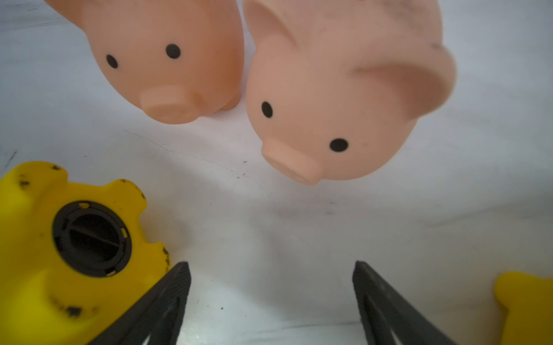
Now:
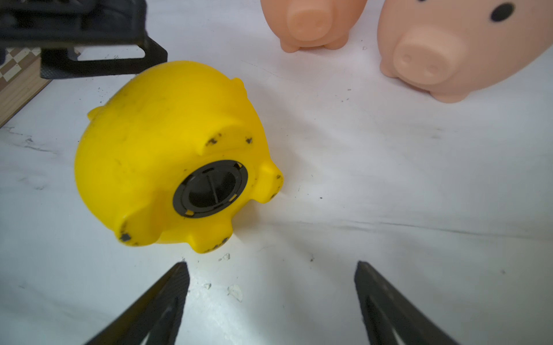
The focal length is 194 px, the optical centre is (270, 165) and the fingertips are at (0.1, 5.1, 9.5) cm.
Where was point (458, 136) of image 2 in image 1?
[348, 208]
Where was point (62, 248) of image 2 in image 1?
out of view
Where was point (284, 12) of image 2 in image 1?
[138, 100]
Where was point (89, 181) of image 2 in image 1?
out of view
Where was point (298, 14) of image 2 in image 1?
[153, 107]
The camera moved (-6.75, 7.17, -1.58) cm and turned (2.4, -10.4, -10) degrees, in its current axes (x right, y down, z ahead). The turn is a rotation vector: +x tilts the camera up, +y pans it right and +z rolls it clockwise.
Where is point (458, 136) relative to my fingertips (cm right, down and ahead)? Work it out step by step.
Match in image 1: (348, 208)
Lens distortion: small
With the camera's turn undone = (348, 208) rotated by (-2.4, 10.4, 10) degrees = (383, 239)
Parallax in y = 239 - 136 = 103 px
Pixels from centre = 239 - 165 = 74 px
Depth = (focal length * move down - pixels from centre * move ahead) / parallax = (194 * 7.17 - 74 * (-1.58)) / 103 = (1390.98 - (-116.92)) / 103 = 1507.9 / 103 = 14.6 cm
Right of the camera = (x - centre x) * depth / focal length = (458 - 270) * 14.6 / 194 = 14.1 cm
Down from the camera = (y - centre y) * depth / focal length = (136 - 165) * 14.6 / 194 = -2.2 cm
Offset = (right, down, depth) - fingertips = (14.1, -2.2, 14.6) - (0.1, 5.1, 9.5) = (14.0, -7.3, 5.1) cm
Would the fingertips close on that exact spot? no
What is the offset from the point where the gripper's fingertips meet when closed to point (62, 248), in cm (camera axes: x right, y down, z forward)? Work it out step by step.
Match in image 1: out of view, so can't triangulate
Depth by eye: about 19.0 cm
Right of the camera: about -20.4 cm
Down from the camera: about 7.7 cm
Offset = (right, down, depth) - fingertips = (-20.4, 7.7, 19.0) - (0.1, 5.1, 9.5) = (-20.5, 2.6, 9.5) cm
Would the fingertips close on that exact spot? no
